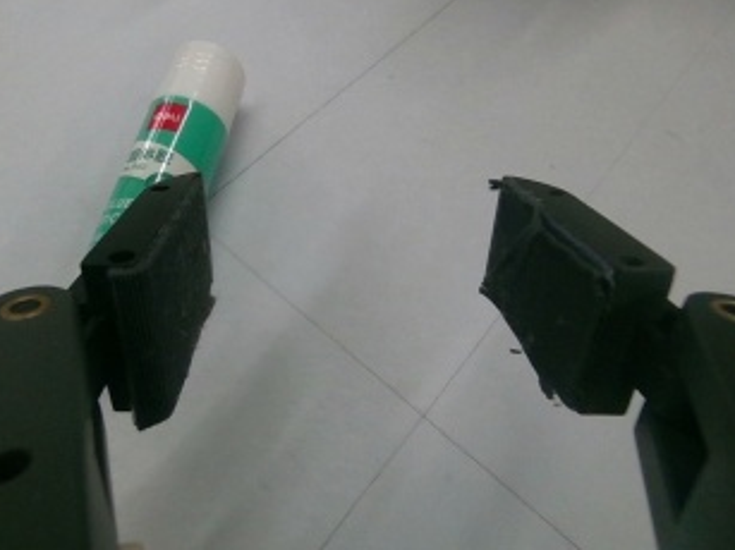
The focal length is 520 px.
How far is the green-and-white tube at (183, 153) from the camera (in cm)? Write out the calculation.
Physical size: about 2.4 cm
Edges: (138, 135), (215, 167)
Size in pixels = sqrt((215 - 138)^2 + (167 - 135)^2) = 83 px
Depth = focal length * physical size / size in pixels = 520 * 2.4 / 83 = 15.0 cm
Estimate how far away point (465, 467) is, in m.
0.134
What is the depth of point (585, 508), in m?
0.131
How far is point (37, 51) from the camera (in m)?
0.195
